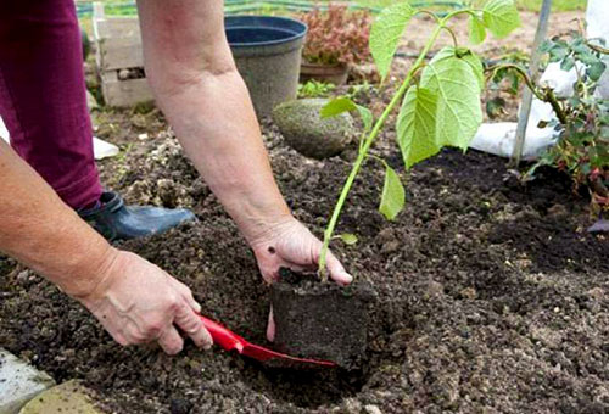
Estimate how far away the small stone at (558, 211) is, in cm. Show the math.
Endpoints: (547, 211), (567, 210)
True size ≈ 6.5 cm
Size in the image = √((567 − 547)² + (211 − 210)²) = 20 px
Focal length ≈ 780 px
Distance = focal length × true size / size in the image = 780 × 6.5 / 20 = 253.5 cm
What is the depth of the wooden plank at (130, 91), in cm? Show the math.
Endpoints: (101, 89), (151, 89)
True size ≈ 25.2 cm
Size in the image = 151 − 101 = 50 px
Distance = focal length × true size / size in the image = 780 × 25.2 / 50 = 393.1 cm
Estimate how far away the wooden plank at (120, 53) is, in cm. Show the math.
Endpoints: (99, 54), (142, 54)
True size ≈ 21.5 cm
Size in the image = 142 − 99 = 43 px
Distance = focal length × true size / size in the image = 780 × 21.5 / 43 = 390.0 cm
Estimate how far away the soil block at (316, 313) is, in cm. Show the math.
Endpoints: (269, 310), (369, 328)
True size ≈ 24.1 cm
Size in the image = √((369 − 269)² + (328 − 310)²) = 102 px
Distance = focal length × true size / size in the image = 780 × 24.1 / 102 = 184.3 cm
